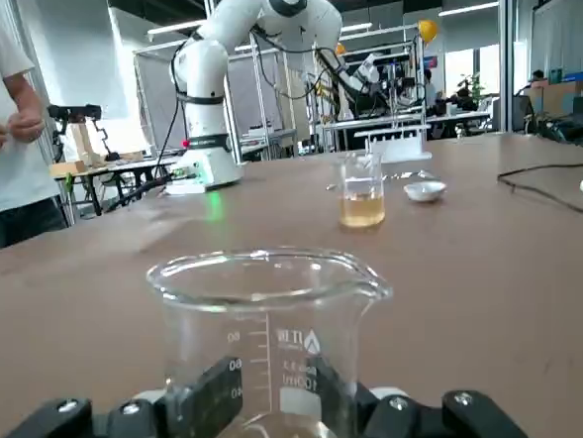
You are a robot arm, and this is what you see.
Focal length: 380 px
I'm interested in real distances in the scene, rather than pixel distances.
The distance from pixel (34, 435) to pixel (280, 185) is ninety-four centimetres.
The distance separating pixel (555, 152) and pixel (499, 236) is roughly sixty-seven centimetres.
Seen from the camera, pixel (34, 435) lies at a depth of ten centimetres.
